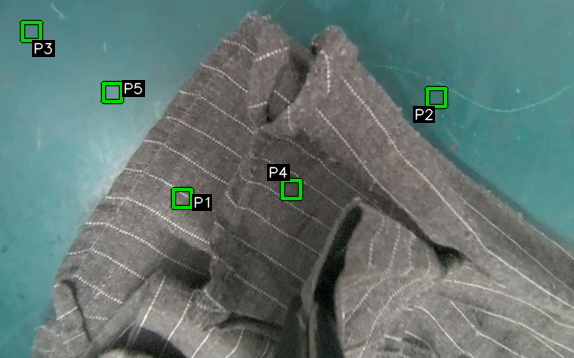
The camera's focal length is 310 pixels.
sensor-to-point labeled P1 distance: 122 millimetres
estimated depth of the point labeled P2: 117 millimetres
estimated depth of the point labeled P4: 121 millimetres
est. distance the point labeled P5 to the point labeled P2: 122 millimetres
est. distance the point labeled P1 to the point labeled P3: 74 millimetres
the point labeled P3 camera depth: 108 millimetres
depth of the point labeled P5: 114 millimetres
